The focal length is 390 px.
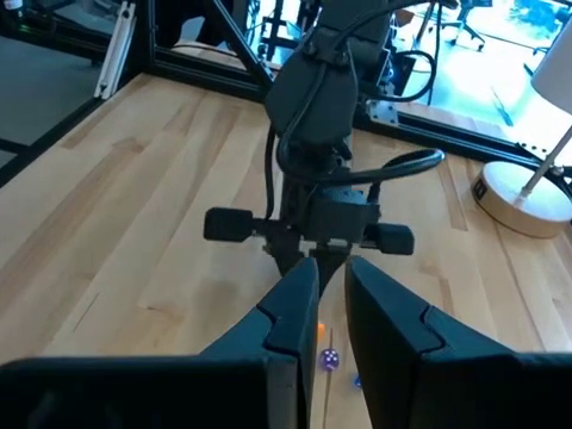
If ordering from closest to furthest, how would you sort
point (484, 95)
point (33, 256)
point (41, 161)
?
point (33, 256), point (41, 161), point (484, 95)

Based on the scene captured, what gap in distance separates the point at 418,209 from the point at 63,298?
0.424 metres

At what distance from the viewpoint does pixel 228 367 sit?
0.036 meters

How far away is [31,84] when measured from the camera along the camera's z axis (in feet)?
7.081

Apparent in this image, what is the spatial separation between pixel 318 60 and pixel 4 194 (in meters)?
0.358

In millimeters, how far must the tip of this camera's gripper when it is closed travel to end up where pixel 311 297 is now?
31

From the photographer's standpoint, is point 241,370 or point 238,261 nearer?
point 241,370

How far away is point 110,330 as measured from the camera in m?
0.323

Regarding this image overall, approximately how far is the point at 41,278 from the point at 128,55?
0.404 metres

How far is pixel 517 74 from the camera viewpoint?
3657 millimetres

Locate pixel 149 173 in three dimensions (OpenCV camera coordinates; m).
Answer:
(-0.165, -0.050, 0.475)

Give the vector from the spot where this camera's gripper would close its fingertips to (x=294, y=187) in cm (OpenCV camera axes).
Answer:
(-0.8, -4.0, 20.6)

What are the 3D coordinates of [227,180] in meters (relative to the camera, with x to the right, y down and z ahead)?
(-0.074, -0.043, 0.493)

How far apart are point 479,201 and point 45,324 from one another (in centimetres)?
54.7

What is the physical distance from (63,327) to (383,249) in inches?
10.69

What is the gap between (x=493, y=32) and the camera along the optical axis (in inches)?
146.61

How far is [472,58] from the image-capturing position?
3892 millimetres

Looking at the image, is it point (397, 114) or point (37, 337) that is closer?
point (37, 337)

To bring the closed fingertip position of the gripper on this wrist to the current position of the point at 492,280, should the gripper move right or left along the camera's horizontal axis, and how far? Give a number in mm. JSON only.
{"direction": "right", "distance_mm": 230}

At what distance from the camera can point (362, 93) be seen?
12.39 inches

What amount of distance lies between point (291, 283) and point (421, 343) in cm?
3.4

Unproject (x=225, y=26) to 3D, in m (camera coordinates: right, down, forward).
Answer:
(-0.091, -0.286, 0.592)

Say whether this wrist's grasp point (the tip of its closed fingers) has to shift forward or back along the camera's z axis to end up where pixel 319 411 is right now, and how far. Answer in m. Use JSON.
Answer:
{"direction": "forward", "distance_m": 0.195}

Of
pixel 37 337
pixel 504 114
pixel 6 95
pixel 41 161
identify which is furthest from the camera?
pixel 504 114

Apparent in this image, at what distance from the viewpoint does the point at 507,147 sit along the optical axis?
684 millimetres

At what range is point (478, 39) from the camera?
3775 millimetres

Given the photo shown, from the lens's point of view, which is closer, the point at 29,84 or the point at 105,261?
the point at 105,261
